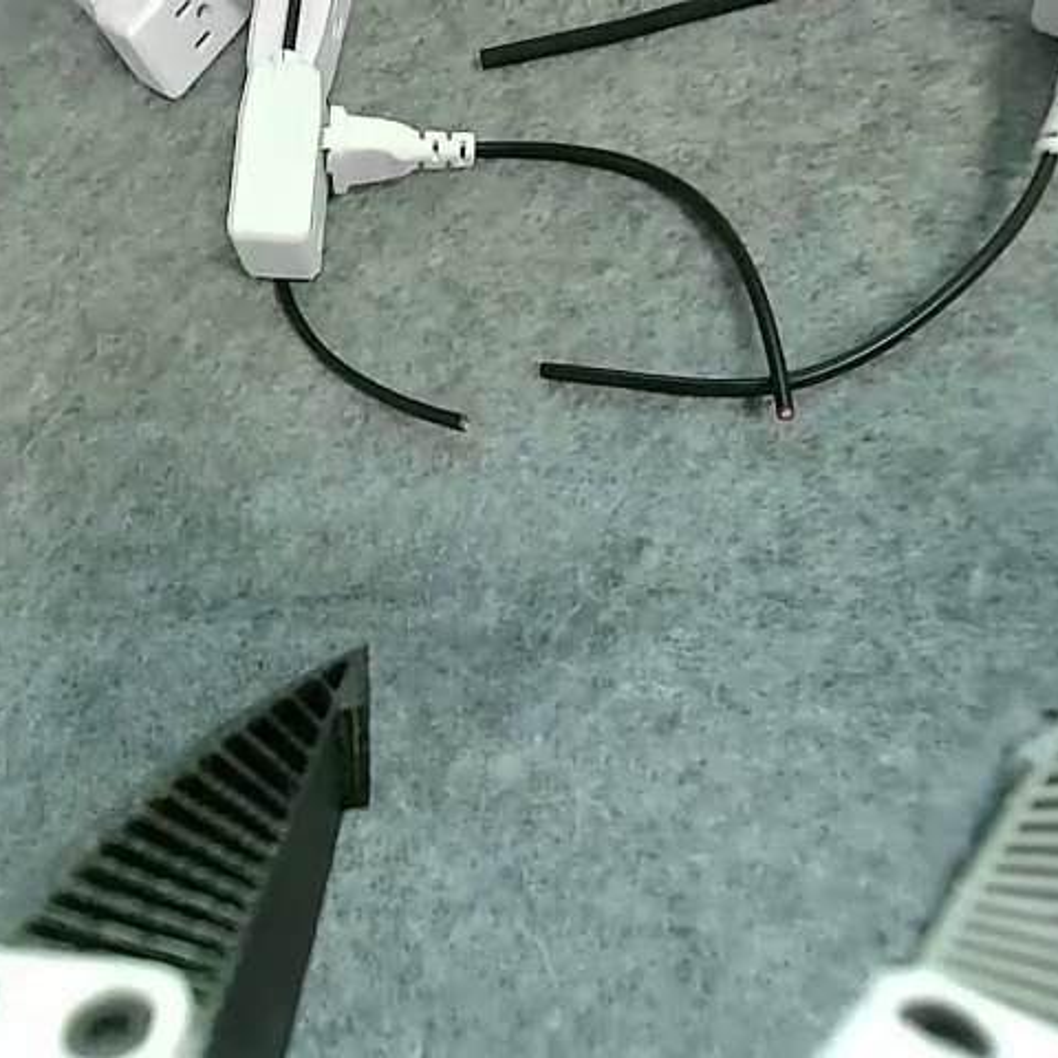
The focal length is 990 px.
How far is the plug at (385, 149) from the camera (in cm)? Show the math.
Actual span ≈ 3.9 cm
Edges: (327, 149), (474, 149)
Apparent span = 474 - 327 = 147 px
Depth = focal length × actual span / apparent span = 990 × 3.9 / 147 = 26.3 cm
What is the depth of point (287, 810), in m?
0.102
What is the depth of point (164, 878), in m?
0.090
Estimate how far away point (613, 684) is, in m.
0.209
